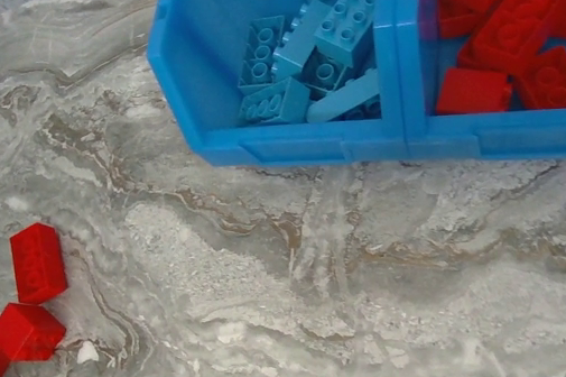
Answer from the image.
The width of the red lego at (39, 270) is 4 centimeters.
The true length of the red lego at (39, 270), not its pixel size, is 7 centimeters.
From the camera's viewpoint, the farther of the red lego at (39, 270) and the light blue brick at (343, 36) is the red lego.
The red lego at (39, 270) lies at a distance from the light blue brick at (343, 36) of about 31 centimeters.
